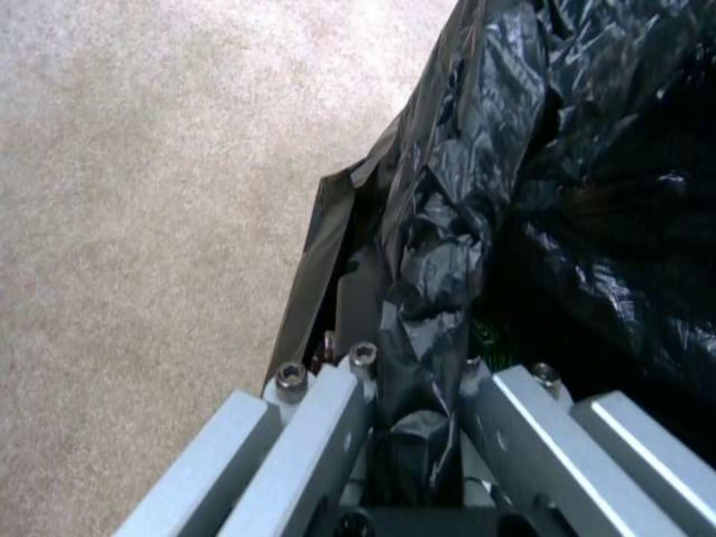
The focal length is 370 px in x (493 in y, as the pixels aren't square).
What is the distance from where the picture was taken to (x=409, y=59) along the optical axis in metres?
0.848

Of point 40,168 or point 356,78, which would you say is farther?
point 356,78

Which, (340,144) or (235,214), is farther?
(340,144)

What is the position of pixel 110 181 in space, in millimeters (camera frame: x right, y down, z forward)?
(-307, -76, 444)

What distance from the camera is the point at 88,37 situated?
0.531 m

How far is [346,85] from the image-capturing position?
0.712 m

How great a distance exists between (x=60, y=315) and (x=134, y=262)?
0.259 feet

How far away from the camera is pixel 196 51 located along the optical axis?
600 mm

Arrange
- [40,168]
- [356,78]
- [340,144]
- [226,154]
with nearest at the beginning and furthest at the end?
[40,168], [226,154], [340,144], [356,78]

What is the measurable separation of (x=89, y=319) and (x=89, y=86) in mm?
275

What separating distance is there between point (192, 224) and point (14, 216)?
17.7 centimetres

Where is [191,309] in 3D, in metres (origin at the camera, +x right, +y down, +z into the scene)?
(-0.191, 0.039, 0.410)

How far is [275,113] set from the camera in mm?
602

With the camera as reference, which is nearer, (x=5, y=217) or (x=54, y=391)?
(x=54, y=391)

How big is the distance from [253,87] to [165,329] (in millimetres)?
356

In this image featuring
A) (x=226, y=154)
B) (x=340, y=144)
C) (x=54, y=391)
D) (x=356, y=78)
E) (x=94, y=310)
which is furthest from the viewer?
(x=356, y=78)

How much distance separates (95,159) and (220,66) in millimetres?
238

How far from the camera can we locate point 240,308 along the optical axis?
433 mm

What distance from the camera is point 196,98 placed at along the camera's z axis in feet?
1.822

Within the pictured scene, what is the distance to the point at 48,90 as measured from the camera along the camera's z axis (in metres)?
0.468

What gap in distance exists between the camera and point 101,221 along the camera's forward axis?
0.418 metres

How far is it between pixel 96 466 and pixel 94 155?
28.9cm

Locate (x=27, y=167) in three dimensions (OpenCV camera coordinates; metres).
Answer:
(-0.384, -0.083, 0.414)
